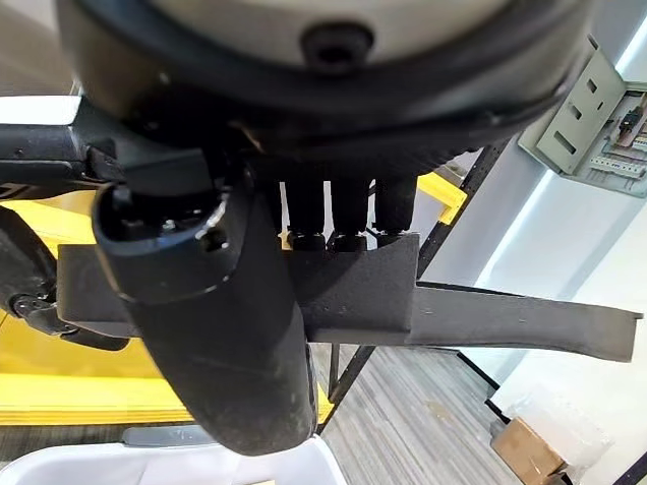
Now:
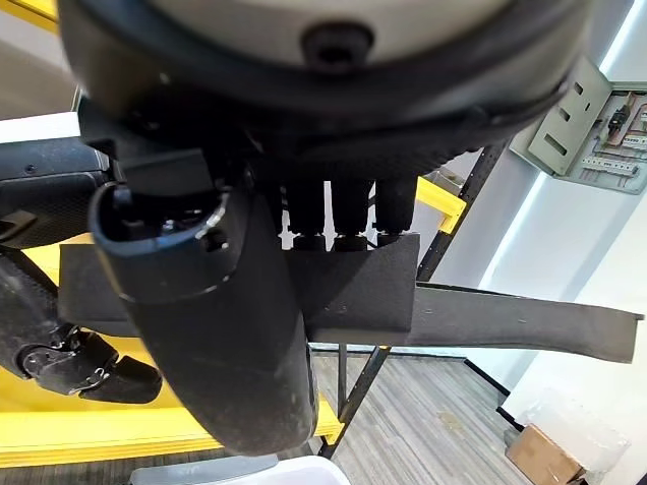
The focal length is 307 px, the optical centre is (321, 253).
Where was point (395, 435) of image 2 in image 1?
[383, 420]
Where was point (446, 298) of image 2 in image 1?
moved
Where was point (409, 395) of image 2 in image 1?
[400, 382]
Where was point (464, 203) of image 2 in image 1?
[465, 195]
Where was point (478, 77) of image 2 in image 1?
on the gripper
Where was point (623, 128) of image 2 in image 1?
[634, 130]
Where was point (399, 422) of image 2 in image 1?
[388, 407]
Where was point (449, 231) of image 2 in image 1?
[448, 222]
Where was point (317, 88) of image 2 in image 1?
on the gripper
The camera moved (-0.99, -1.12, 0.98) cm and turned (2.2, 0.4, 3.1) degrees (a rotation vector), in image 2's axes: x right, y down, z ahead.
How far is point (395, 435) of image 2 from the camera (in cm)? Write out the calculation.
Same point in image 1: (383, 420)
Lens distortion: small
With the camera's turn undone = (383, 420) rotated by (-2.2, -0.4, -3.1) degrees = (392, 432)
Parallax in x = 392 − 395 = -3 px, too small to triangulate
Depth ≈ 122.8 cm
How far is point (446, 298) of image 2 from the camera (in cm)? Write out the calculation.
Same point in image 1: it moved, so can't triangulate
Depth ≈ 9.8 cm
